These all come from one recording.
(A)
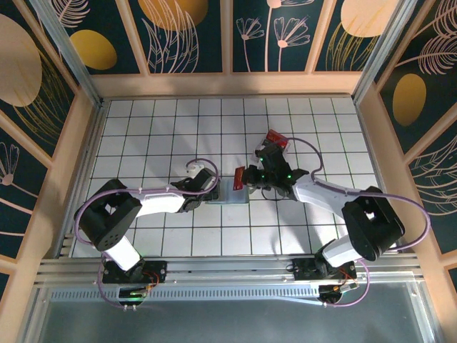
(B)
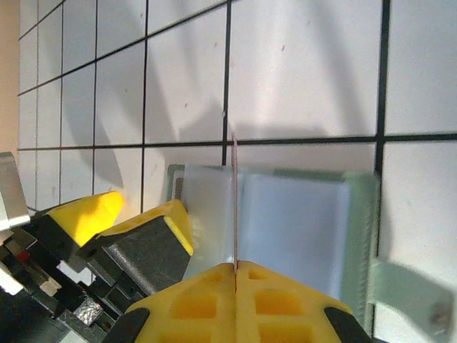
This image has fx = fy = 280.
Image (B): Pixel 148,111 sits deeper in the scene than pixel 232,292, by 18.9 centimeters.
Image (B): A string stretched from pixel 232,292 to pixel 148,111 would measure 22.1 centimeters.
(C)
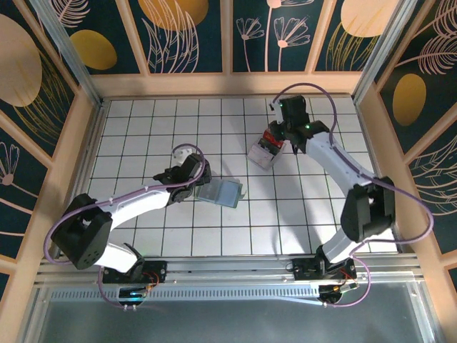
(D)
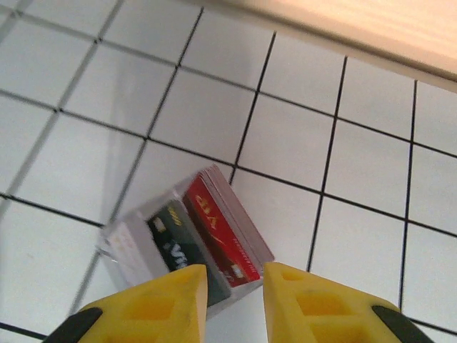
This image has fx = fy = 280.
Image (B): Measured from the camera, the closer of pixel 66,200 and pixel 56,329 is pixel 56,329.
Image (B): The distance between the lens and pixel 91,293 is 15.8 centimeters.
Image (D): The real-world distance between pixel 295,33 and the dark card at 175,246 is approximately 31.7 centimeters.
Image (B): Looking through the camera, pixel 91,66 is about 33.1 centimeters away.
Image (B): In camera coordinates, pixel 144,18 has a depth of 26.2 centimeters.
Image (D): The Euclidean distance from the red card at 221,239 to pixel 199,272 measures 13.1 centimeters.
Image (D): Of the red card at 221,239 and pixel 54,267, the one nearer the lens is the red card at 221,239.
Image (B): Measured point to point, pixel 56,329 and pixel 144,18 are 25.8 centimeters apart.
